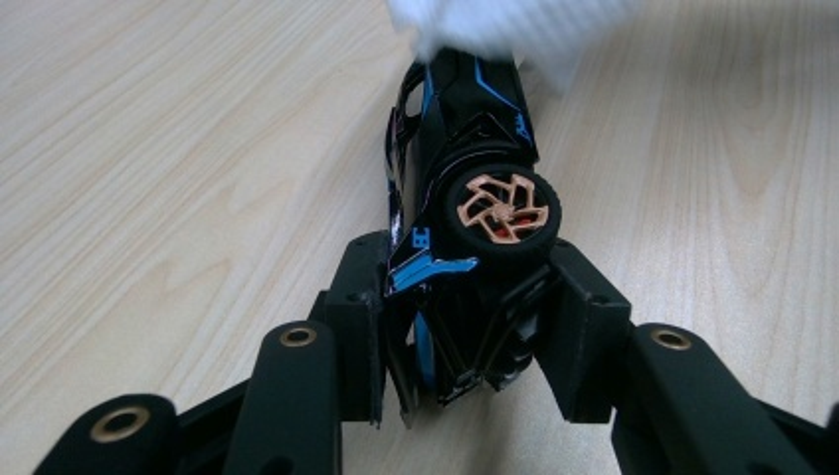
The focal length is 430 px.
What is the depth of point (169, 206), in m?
0.173
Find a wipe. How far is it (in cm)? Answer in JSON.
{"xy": [513, 22], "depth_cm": 9.7}
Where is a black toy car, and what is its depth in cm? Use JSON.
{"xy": [475, 212], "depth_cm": 7.2}
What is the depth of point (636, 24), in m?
0.221
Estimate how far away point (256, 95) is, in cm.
21.0
